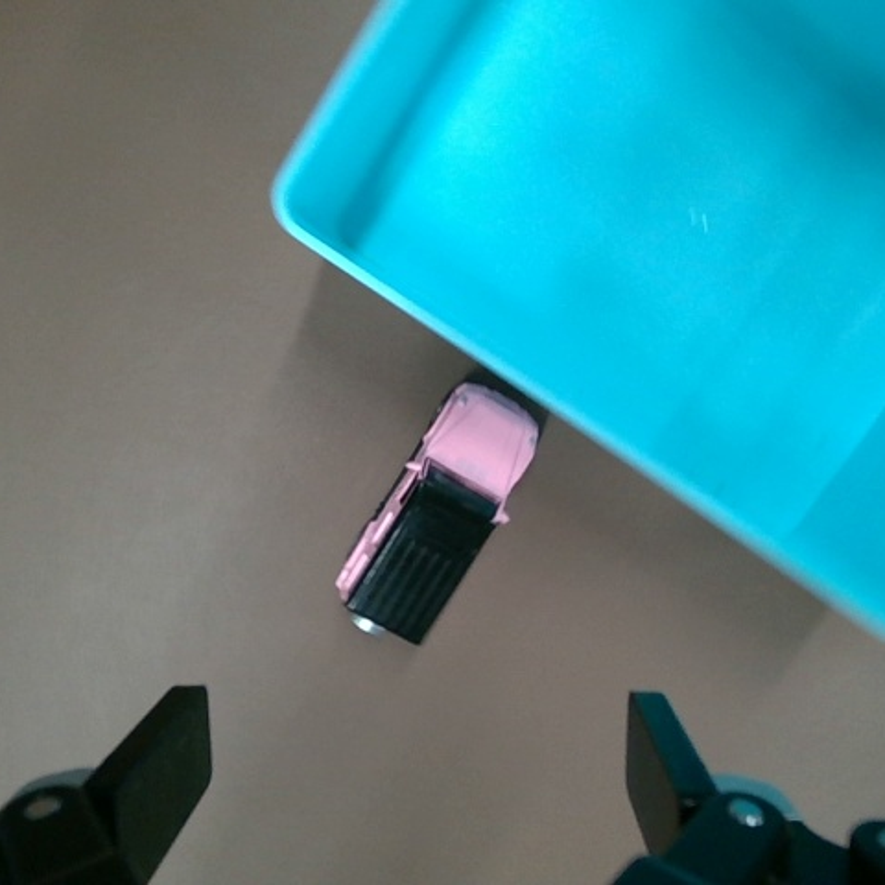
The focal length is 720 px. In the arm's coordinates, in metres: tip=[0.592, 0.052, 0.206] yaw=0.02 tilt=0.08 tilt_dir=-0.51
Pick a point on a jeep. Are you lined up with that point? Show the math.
Jeep: at (434, 519)
Going straight down, the gripper lands at: (418, 514)
Error right in the picture: about 0.007 m
Error up in the picture: about -0.002 m
Picture right, in the arm's axes = (cos(yaw), sin(yaw)) = (cos(0.02), sin(0.02)) = (1.000, 0.020)
Picture up, in the arm's axes = (-sin(yaw), cos(yaw)) = (-0.020, 1.000)
Move = error right * picture right + error up * picture up = 0.007 * (1.000, 0.020) + (-0.002) * (-0.020, 1.000) = (0.007, -0.002) m
Goal = tip + move = (0.592, 0.052) + (0.007, -0.002) = (0.599, 0.050) m
Length of the move = sqrt(0.007^2 + (-0.002)^2) = 0.007 m
Lined up (within 0.02 m)? 0.007 < 0.02, so yes
